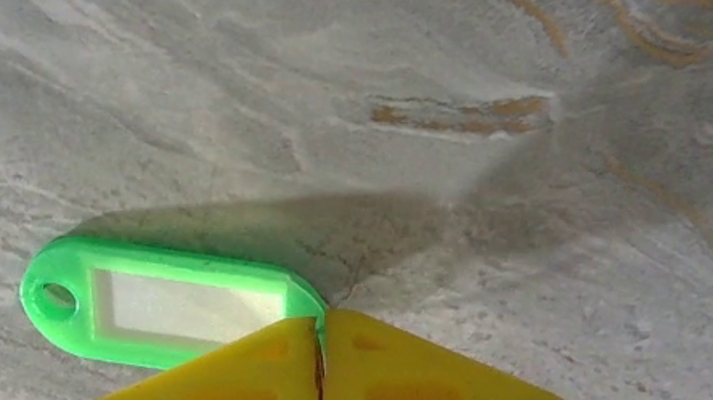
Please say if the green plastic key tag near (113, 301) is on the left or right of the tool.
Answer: Relative to the end effector, the green plastic key tag near (113, 301) falls on the left.
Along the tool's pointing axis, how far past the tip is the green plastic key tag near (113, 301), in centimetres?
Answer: Projected onto the approach axis, the distance from the fingertips to the green plastic key tag near (113, 301) comes to 0.8 cm.
